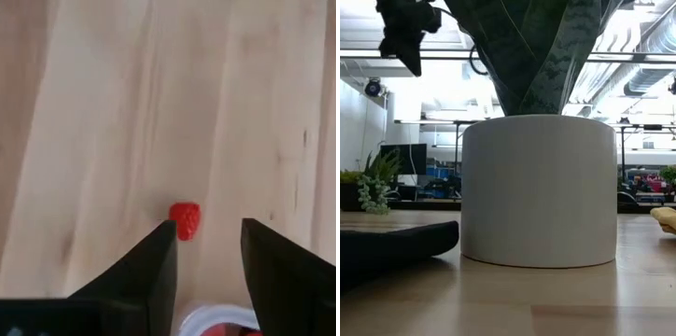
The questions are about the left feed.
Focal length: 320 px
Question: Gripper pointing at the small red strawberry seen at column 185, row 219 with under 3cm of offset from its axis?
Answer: No.

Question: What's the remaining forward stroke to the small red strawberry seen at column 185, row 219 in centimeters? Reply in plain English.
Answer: The small red strawberry seen at column 185, row 219: 10.1cm.

